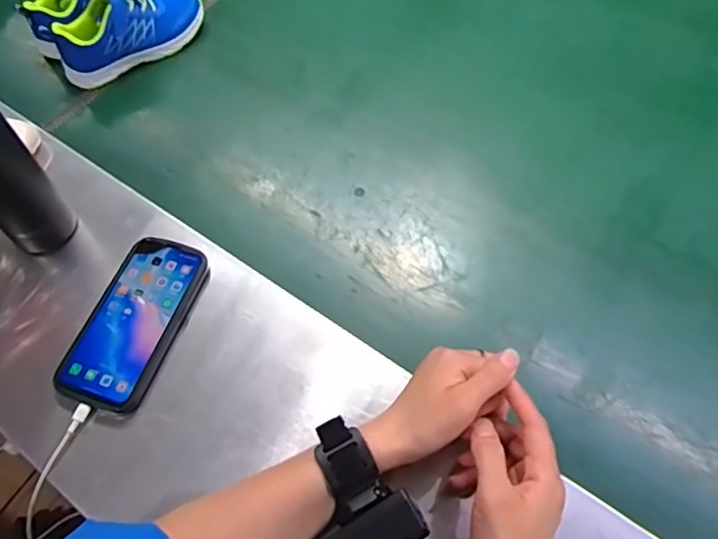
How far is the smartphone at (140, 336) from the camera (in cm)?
52.5
